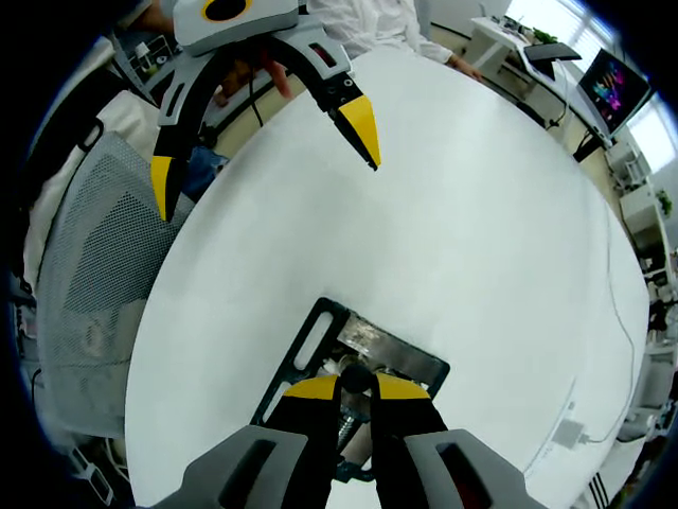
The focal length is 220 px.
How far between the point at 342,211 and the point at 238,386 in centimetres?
19.8

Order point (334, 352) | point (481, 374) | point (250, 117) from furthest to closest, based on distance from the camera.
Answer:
point (250, 117)
point (481, 374)
point (334, 352)

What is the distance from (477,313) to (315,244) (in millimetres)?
172

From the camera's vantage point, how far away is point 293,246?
203mm

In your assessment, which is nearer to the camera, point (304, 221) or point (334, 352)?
point (334, 352)

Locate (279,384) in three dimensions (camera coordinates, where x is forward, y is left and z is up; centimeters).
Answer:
(17.4, 6.3, -10.2)

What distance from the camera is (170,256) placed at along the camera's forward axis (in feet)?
0.65

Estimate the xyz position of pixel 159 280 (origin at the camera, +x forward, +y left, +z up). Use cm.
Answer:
(19.3, 22.3, -1.3)

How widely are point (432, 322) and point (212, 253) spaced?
0.745 ft

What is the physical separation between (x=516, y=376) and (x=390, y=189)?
0.26 meters

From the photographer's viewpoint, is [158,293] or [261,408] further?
[158,293]

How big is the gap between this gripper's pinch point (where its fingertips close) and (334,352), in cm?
3.7

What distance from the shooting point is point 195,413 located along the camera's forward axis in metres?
0.17

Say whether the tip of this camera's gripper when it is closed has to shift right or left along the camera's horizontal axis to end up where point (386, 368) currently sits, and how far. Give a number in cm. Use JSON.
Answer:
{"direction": "right", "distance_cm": 2.1}

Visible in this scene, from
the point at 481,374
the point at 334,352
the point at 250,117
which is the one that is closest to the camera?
the point at 334,352

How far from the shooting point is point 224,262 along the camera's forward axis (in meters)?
0.20

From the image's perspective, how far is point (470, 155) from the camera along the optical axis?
9.22 inches

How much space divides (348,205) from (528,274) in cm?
22.4

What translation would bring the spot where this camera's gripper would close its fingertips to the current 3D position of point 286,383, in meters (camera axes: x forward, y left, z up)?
(0.050, 0.060, -0.039)

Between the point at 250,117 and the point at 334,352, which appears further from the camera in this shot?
the point at 250,117

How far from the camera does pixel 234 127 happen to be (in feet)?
3.58

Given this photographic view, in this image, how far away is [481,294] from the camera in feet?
0.66

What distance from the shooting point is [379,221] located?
0.21m

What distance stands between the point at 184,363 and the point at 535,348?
39.8cm

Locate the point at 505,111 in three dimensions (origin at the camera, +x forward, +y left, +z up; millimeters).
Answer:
(267, -294, 297)

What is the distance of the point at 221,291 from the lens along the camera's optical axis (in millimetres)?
193

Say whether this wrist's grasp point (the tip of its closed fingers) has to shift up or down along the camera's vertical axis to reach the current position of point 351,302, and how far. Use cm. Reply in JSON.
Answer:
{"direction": "up", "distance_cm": 3.3}
